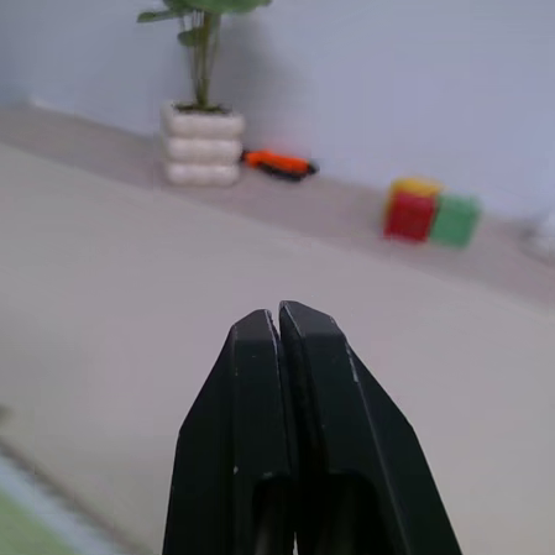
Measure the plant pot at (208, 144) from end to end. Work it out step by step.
Real size: about 8.8 cm
Opposite edges: (162, 144), (241, 144)
Size in pixels = 241 - 162 = 79 px
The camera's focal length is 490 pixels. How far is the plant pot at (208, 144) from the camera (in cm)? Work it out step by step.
Depth = focal length * real size / size in pixels = 490 * 8.8 / 79 = 54.6 cm
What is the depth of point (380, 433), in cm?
6.3
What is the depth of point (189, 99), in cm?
67.7
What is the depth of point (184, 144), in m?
0.528
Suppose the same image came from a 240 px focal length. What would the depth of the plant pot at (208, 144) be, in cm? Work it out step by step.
Depth = focal length * real size / size in pixels = 240 * 8.8 / 79 = 26.7 cm
